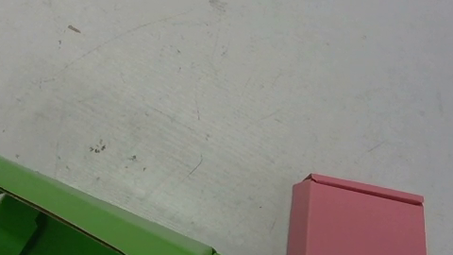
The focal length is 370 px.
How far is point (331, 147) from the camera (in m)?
0.289
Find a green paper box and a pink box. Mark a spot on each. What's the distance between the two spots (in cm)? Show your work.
Green paper box: pixel (46, 229), depth ~ 20.5 cm
Pink box: pixel (357, 233), depth ~ 23.5 cm
Difference across the image ~ 18.6 cm
Depth difference = 23.5 - 20.5 = 3.0 cm
Straight-line distance = sqrt(difference across the image**2 + depth difference**2) = sqrt(18.6**2 + 3.0**2) = 18.8 cm
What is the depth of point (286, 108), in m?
0.300
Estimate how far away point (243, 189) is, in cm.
26.7
